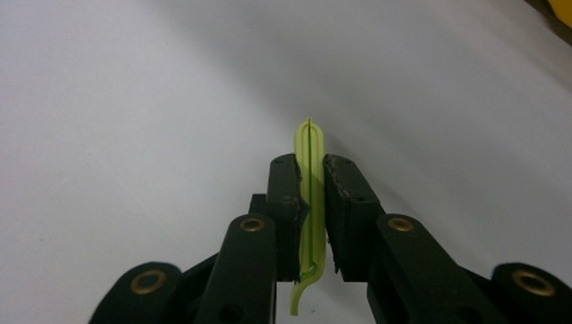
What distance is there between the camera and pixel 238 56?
0.490 ft

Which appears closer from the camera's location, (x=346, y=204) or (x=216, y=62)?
(x=346, y=204)

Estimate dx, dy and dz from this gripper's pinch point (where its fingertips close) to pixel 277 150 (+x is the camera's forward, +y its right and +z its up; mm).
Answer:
(28, -13, 12)

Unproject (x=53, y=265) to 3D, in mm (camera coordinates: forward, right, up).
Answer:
(129, -103, -46)

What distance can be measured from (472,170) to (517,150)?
1.00 inches

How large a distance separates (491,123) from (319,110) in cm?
8.6

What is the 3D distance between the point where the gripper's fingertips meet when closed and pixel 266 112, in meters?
0.05

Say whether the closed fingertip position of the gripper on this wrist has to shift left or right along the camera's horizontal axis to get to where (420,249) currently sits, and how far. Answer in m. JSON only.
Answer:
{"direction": "right", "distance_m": 0.019}

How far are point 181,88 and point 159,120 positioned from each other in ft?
0.06

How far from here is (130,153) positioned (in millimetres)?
139

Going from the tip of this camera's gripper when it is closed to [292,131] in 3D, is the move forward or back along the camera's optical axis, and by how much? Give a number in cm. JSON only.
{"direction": "forward", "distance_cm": 3.0}

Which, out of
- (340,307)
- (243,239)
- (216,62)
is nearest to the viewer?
(243,239)

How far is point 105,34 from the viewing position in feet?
0.49

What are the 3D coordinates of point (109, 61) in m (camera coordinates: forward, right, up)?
(0.148, -0.089, 0.051)

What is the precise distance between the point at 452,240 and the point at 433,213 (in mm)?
15

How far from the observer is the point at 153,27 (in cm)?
15.2

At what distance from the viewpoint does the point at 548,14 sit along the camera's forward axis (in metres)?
0.16

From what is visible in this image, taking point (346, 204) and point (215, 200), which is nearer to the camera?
point (346, 204)

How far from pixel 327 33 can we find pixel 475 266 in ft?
0.44

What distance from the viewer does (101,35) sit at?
15.0 cm

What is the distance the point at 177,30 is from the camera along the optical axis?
15.2cm

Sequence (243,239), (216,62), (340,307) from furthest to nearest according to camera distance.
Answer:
(216,62), (340,307), (243,239)

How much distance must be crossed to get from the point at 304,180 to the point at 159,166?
0.08 metres

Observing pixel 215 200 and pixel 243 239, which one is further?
pixel 215 200

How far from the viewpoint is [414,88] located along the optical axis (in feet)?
0.48

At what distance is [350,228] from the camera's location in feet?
0.24

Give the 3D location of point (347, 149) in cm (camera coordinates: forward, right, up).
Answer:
(14.1, 3.0, 0.6)
